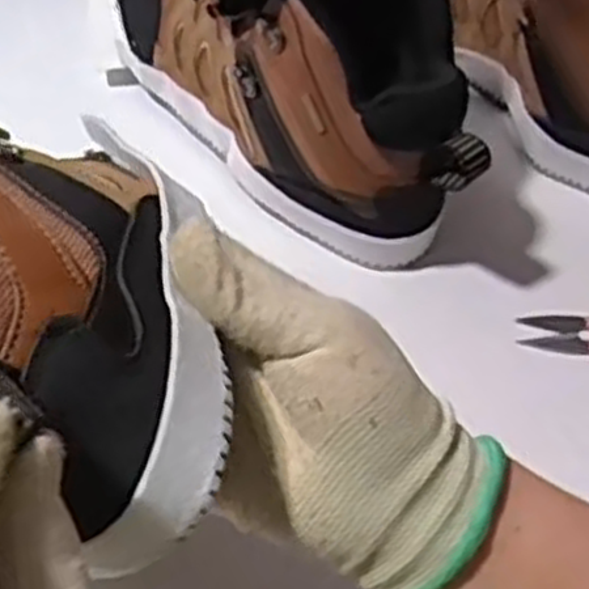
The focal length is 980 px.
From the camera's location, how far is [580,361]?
1.662 ft

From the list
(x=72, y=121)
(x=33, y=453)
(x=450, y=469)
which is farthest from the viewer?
(x=72, y=121)

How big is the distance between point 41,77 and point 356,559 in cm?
43.2

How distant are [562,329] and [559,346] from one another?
1.1 cm

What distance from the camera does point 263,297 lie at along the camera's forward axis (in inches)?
11.39

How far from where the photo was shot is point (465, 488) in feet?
0.976

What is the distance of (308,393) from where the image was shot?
287 mm

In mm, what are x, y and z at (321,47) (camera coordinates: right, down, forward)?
(12, -113, 460)

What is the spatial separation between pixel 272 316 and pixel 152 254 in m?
0.040

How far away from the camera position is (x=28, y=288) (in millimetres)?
241

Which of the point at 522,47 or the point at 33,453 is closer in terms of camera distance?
the point at 33,453

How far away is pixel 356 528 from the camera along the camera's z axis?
291 mm

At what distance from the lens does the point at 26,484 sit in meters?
0.206

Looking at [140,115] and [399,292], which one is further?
[140,115]

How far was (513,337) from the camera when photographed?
515 mm

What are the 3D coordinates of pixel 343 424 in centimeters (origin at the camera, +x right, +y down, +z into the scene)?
(1.4, 3.8, 28.5)

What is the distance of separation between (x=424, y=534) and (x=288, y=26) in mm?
265

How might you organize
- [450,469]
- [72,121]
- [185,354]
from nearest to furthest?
[185,354] < [450,469] < [72,121]

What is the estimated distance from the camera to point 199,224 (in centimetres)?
28.6

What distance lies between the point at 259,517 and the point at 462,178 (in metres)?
0.225

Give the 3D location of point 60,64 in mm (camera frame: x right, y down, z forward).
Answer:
(-150, -147, 625)

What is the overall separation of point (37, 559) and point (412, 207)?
1.065 feet

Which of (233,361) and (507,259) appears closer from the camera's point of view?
(233,361)
